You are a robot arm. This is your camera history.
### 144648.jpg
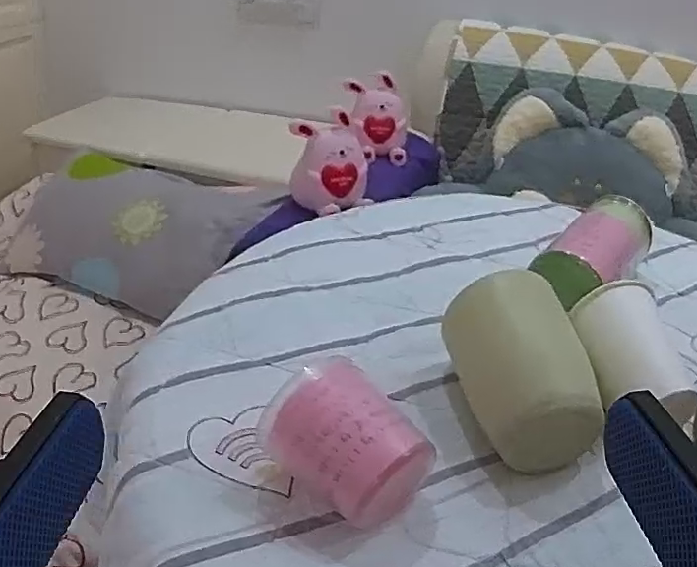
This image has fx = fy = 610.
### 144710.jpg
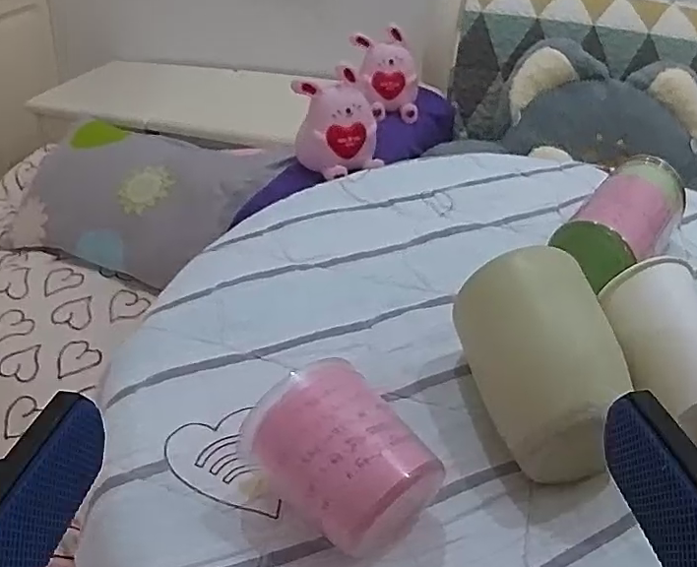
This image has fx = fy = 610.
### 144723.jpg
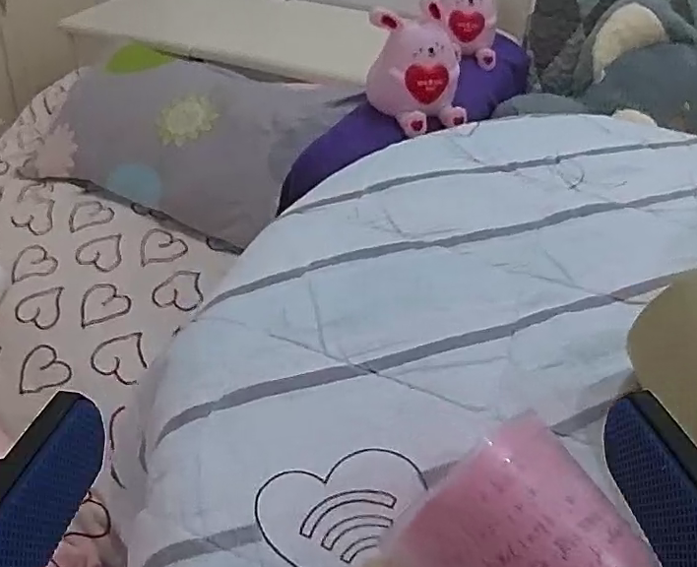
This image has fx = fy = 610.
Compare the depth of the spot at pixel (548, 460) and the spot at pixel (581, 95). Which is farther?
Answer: the spot at pixel (581, 95)
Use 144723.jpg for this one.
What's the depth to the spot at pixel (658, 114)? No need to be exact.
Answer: ~0.8 m
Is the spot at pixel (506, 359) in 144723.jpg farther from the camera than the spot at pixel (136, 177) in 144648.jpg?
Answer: no
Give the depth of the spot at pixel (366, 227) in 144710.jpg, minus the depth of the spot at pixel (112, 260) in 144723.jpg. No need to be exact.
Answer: -0.5 m
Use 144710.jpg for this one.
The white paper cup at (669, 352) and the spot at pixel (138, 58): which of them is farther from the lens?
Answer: the spot at pixel (138, 58)
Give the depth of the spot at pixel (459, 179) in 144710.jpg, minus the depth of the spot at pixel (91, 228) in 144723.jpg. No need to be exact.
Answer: -0.5 m
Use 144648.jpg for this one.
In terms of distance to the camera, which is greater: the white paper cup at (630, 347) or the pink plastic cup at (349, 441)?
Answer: the white paper cup
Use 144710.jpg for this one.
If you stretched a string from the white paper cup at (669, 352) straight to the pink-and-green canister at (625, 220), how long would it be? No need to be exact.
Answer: ~0.1 m
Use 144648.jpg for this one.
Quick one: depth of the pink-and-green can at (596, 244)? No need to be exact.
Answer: ~0.4 m
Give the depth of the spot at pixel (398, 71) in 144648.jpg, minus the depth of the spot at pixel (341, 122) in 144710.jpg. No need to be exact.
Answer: 0.6 m
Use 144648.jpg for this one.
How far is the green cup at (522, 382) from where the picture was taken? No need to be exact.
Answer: ~0.3 m
